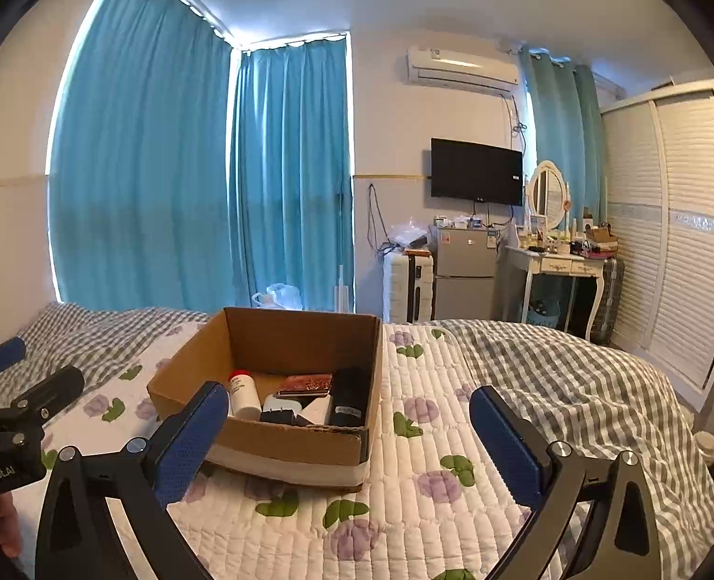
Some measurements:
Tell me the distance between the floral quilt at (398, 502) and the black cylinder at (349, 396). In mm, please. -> 141 millimeters
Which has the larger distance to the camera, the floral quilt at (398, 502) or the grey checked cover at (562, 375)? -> the grey checked cover
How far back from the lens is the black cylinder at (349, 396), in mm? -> 327 millimeters
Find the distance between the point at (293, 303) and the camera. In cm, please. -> 206.3 centimeters
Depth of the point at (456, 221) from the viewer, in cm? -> 178.2 centimeters
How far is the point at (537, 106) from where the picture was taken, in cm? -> 164.0 centimeters
